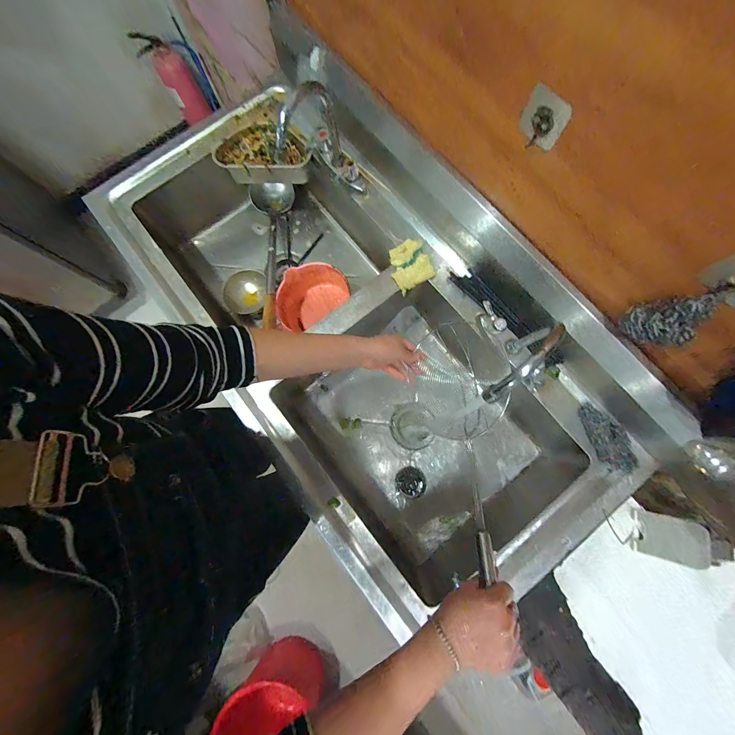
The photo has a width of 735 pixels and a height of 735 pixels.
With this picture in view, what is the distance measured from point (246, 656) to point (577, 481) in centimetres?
123.7

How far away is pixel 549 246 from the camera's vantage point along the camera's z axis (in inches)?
21.53

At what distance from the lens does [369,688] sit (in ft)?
1.159

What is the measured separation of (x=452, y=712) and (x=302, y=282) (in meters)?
1.647

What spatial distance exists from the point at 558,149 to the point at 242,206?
0.738 m

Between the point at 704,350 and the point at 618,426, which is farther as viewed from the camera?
the point at 618,426

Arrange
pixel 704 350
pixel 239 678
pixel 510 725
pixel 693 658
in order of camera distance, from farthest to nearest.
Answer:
pixel 510 725 > pixel 239 678 > pixel 693 658 > pixel 704 350

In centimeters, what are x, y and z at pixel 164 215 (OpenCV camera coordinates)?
(-51.0, -38.2, 78.3)

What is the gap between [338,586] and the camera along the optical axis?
1.198 meters

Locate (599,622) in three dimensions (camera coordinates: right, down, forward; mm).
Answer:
(393, 432, 528)

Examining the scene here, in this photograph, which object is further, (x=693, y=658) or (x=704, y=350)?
(x=693, y=658)

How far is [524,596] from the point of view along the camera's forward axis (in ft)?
1.757

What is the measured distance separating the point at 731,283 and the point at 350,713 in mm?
624

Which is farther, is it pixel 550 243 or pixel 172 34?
pixel 172 34

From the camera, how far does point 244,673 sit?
1.050m

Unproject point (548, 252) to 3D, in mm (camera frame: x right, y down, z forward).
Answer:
(319, -203, 552)

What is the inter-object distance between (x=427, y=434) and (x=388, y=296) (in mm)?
342

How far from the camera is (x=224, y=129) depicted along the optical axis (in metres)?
0.699

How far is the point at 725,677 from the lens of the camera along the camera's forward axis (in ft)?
1.642

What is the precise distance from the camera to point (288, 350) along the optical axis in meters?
0.435

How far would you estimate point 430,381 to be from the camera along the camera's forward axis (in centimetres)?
75.7

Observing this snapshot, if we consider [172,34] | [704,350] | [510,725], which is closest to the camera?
[704,350]

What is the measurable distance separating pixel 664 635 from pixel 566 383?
0.445 metres
